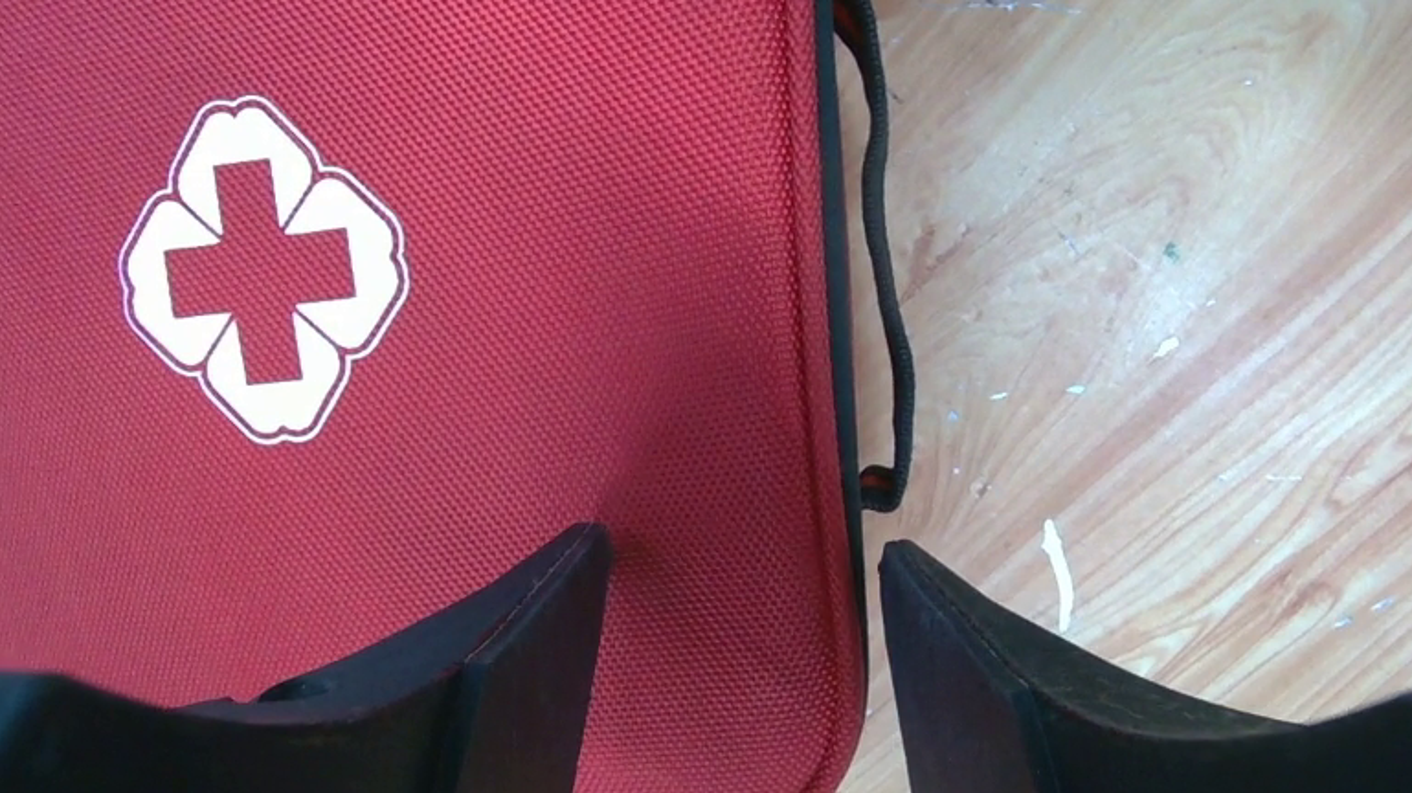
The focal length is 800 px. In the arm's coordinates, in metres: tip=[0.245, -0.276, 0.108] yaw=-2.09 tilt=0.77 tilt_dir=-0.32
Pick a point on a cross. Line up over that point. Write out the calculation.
Cross: pixel (268, 270)
Spot straight below the gripper: (741, 547)
Offset right in the image ≈ -0.093 m
Offset up in the image ≈ 0.050 m
Image right, in the arm's axes = (cos(yaw), sin(yaw)) = (cos(-2.09), sin(-2.09)) = (-0.496, -0.868)
Image up, in the arm's axes = (-sin(yaw), cos(yaw)) = (0.868, -0.496)
Move = offset right * image right + offset up * image up = -0.093 * (-0.496, -0.868) + 0.050 * (0.868, -0.496) = (0.090, 0.056) m
Target = tip + move = (0.245, -0.276) + (0.090, 0.056) = (0.335, -0.220) m
Distance to move = sqrt(0.090^2 + 0.056^2) = 0.106 m
Already lined up (within 0.02 m)? 0.106 >= 0.02, so no
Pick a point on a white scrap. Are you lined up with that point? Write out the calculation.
White scrap: pixel (1053, 546)
Spot straight below the gripper: (741, 547)
Offset right in the image ≈ 0.074 m
Offset up in the image ≈ -0.018 m
Image right, in the arm's axes = (cos(yaw), sin(yaw)) = (cos(-2.09), sin(-2.09)) = (-0.496, -0.868)
Image up, in the arm's axes = (-sin(yaw), cos(yaw)) = (0.868, -0.496)
Move = offset right * image right + offset up * image up = 0.074 * (-0.496, -0.868) + (-0.018) * (0.868, -0.496) = (-0.052, -0.055) m
Target = tip + move = (0.245, -0.276) + (-0.052, -0.055) = (0.193, -0.331) m
Distance to move = sqrt((-0.052)^2 + (-0.055)^2) = 0.076 m
Lined up (within 0.02 m)? 0.076 >= 0.02, so no
